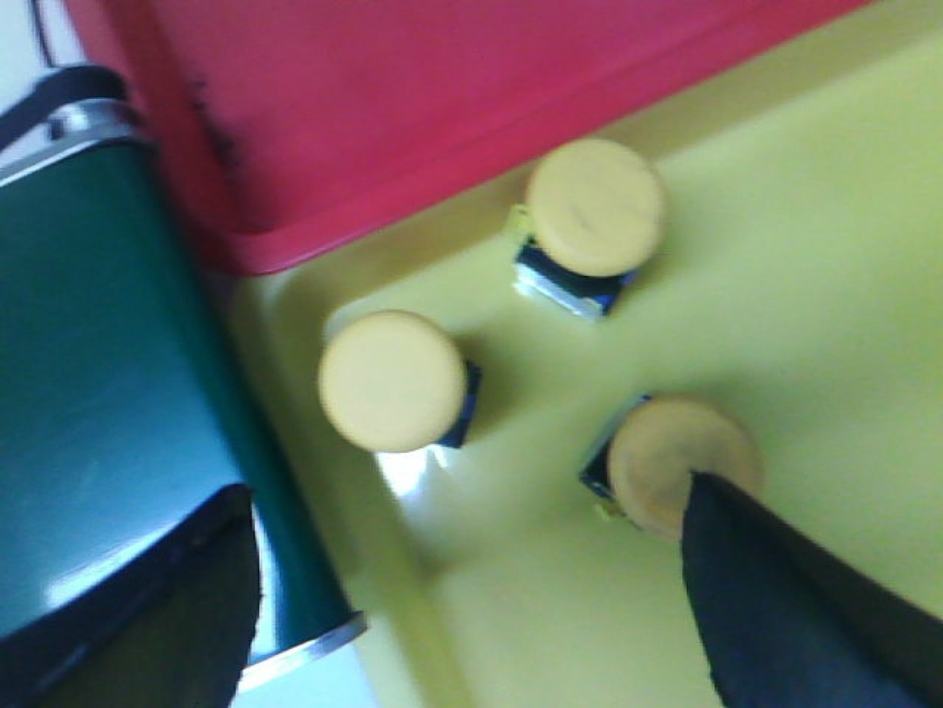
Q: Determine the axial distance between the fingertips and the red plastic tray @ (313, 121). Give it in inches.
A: 7.9
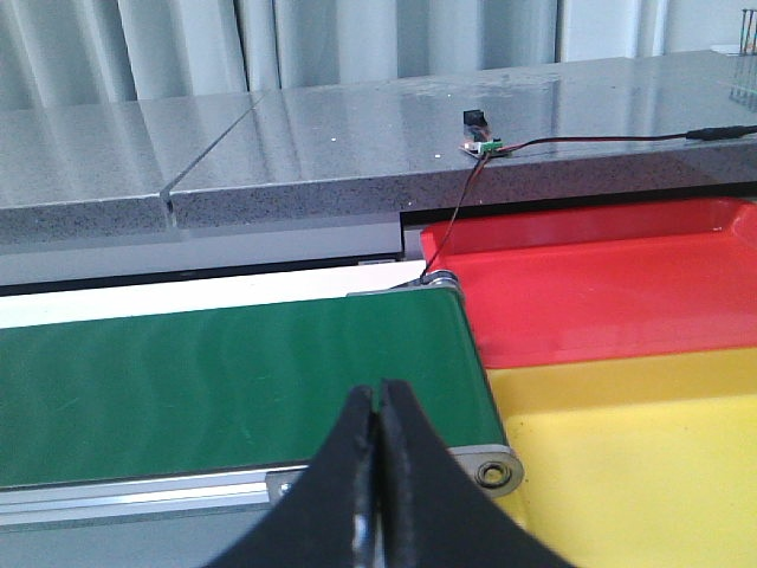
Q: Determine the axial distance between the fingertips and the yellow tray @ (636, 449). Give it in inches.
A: 7.3
